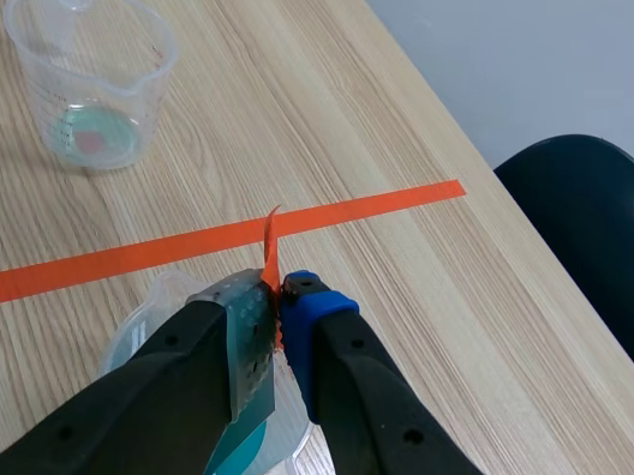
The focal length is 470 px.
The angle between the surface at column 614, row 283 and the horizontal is 61°.
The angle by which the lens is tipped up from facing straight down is 42°.
